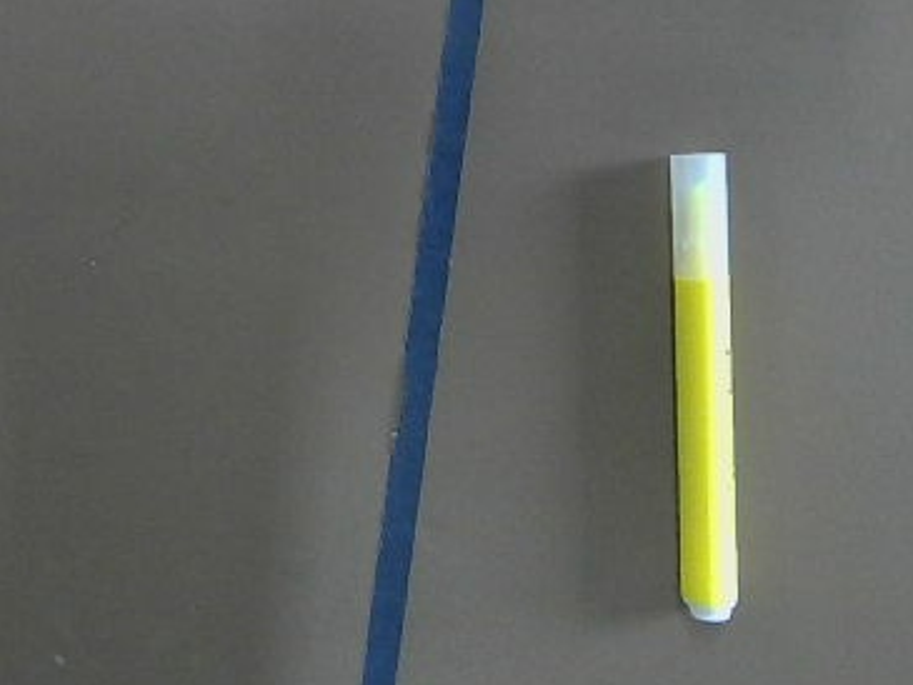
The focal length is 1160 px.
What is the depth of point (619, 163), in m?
0.341
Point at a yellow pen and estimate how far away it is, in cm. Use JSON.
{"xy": [699, 188], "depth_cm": 33.5}
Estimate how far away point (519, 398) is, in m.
0.341
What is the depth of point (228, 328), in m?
0.342
